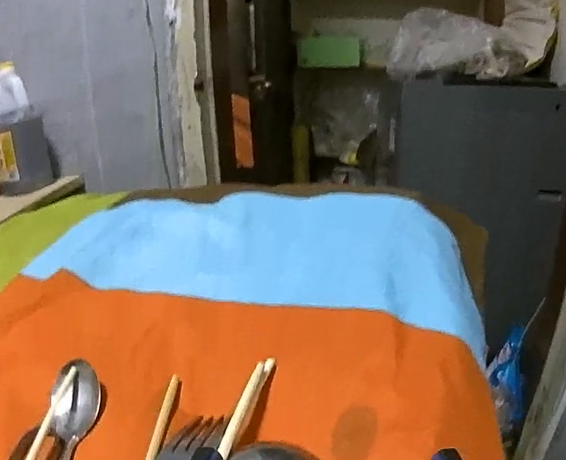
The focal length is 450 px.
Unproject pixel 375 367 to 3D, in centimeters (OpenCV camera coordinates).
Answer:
(4.7, 6.9, 21.7)

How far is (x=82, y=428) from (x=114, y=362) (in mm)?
54

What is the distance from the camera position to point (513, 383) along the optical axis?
956 mm

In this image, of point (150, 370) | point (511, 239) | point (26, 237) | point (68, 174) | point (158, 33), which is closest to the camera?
point (150, 370)

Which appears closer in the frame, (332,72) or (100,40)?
(100,40)

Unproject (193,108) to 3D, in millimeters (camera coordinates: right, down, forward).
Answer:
(-150, -209, 737)

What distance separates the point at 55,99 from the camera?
0.755 m

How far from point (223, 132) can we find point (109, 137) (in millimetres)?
210

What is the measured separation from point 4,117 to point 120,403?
709 millimetres

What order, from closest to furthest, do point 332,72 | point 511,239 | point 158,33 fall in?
point 158,33, point 511,239, point 332,72

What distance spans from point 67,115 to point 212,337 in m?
0.687

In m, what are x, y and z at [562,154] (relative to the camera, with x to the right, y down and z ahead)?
(0.684, -0.229, 0.973)

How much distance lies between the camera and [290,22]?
1.454 metres

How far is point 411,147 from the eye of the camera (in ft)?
3.355

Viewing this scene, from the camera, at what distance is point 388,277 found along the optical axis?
0.292m

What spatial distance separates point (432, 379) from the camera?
8.03 inches

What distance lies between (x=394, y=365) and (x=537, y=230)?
1018 mm

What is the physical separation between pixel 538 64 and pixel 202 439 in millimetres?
1421

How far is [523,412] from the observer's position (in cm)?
91.8

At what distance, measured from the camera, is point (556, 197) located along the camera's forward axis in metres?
1.007

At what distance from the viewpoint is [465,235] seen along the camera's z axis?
45.1 cm

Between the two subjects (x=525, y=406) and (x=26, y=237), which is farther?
(x=525, y=406)

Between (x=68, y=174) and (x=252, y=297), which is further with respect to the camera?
(x=68, y=174)
